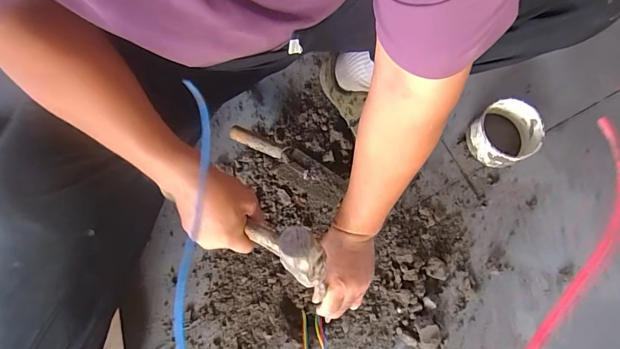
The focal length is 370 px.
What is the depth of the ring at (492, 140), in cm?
67.9
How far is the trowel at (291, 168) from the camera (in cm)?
66.4
